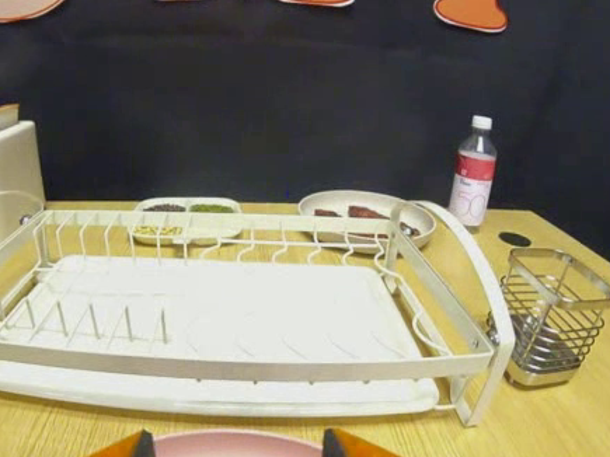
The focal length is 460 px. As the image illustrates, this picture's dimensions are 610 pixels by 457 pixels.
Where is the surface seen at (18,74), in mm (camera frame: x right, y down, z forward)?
(-501, -332, 670)

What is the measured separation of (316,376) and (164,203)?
0.484 m

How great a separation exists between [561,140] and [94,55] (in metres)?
0.910

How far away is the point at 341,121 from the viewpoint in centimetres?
77.8

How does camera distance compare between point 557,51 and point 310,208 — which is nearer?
point 310,208

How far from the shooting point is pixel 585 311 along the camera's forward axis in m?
0.332

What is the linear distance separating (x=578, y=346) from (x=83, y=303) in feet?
1.451

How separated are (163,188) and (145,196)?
0.129 feet

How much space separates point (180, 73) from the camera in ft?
2.341

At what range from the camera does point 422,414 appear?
0.292 meters

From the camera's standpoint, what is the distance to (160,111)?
0.735 metres

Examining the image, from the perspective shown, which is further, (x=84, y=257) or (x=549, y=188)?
(x=549, y=188)

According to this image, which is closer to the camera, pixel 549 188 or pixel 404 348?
pixel 404 348

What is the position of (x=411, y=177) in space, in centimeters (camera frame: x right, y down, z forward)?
(19.9, -10.9, 83.1)

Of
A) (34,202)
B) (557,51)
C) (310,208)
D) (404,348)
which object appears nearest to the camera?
(404,348)

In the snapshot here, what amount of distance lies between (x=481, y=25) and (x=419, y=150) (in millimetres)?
307

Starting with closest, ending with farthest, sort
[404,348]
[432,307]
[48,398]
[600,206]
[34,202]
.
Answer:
[48,398] → [404,348] → [432,307] → [34,202] → [600,206]

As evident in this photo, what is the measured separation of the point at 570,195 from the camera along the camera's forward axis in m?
0.863

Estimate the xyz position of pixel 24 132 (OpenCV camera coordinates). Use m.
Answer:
(-0.353, -0.149, 0.499)

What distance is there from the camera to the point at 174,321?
0.380 meters

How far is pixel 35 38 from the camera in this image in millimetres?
648

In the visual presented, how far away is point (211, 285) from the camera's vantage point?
45.5 centimetres

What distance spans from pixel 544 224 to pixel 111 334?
73.2cm
